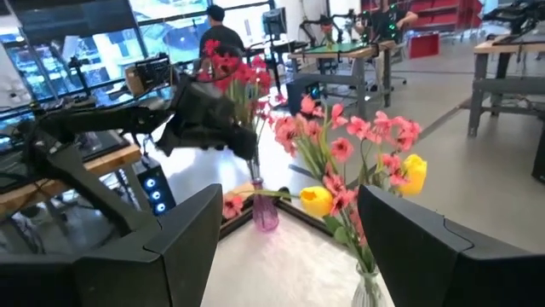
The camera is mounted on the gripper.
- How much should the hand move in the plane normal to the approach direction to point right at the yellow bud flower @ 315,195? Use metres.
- Aligning the claw with the yellow bud flower @ 315,195 in the gripper's own frame takes 0.037m right and 0.095m down.
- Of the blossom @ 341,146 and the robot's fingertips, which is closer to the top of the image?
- The blossom @ 341,146 is nearer the top of the image than the robot's fingertips.
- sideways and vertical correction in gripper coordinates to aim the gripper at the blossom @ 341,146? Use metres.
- To line the gripper up with the blossom @ 341,146 in its own frame, it should move 0.086m right and 0.072m down.
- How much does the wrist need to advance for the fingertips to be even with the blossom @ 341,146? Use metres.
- 0.265m.
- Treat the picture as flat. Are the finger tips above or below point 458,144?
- The finger tips appear below point 458,144 in the picture.
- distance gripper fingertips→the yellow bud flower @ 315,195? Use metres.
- The fingertips are 0.198m from the yellow bud flower @ 315,195.
